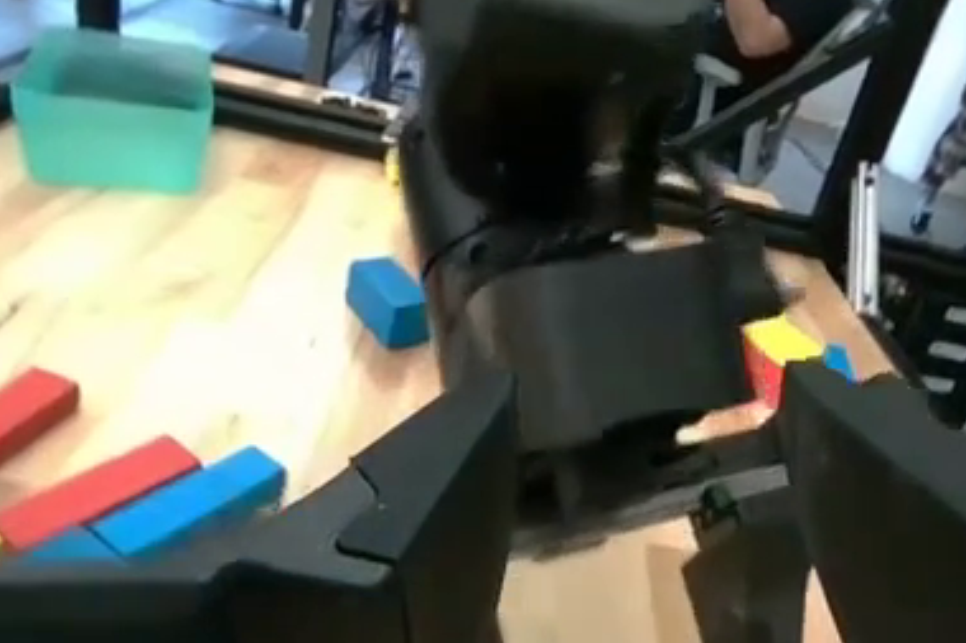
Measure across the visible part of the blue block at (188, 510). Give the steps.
Physical size ≈ 7.2 cm
Edge pixels: (111, 546), (279, 468)
Size in the image = √((279 - 111)² + (546 - 468)²) = 185 px
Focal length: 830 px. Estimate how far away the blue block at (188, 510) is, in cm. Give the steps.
Distance = focal length × physical size / size in the image = 830 × 7.2 / 185 = 32.3 cm
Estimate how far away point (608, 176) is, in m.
0.209
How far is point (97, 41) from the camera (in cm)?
67.8
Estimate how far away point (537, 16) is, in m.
0.161
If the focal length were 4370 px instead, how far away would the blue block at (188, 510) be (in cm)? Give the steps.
Distance = focal length × physical size / size in the image = 4370 × 7.2 / 185 = 170.1 cm
